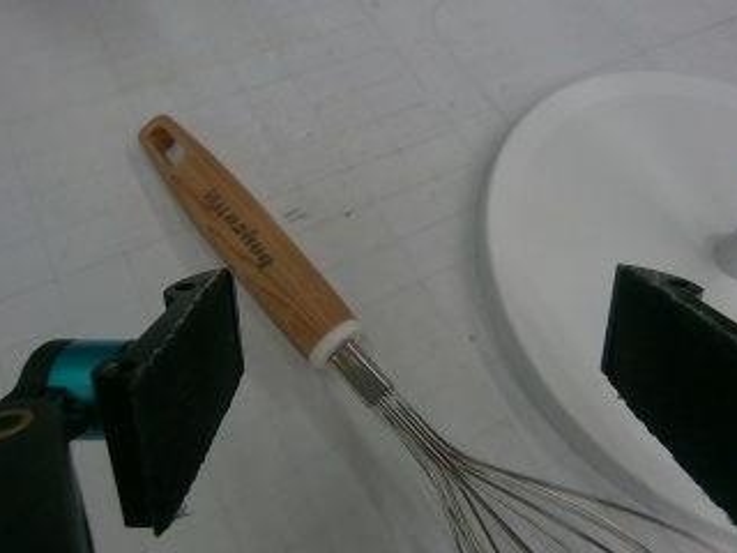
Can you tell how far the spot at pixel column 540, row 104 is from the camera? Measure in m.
0.222
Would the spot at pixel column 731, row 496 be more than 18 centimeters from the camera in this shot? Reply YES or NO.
NO
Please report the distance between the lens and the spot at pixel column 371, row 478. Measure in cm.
15.3
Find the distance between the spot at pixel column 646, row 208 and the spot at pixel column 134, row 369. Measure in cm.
20.0
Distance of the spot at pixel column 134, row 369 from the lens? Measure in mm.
65
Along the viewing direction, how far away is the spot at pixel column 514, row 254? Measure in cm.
18.3
